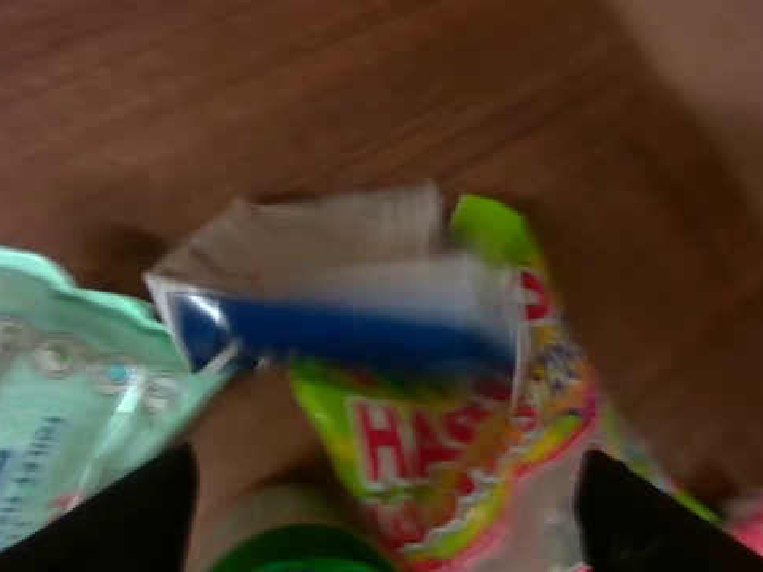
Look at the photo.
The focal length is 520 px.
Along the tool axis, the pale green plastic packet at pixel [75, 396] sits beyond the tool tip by 7.2 cm.
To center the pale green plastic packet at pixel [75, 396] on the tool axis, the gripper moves 10.8 cm left and 3.8 cm down.
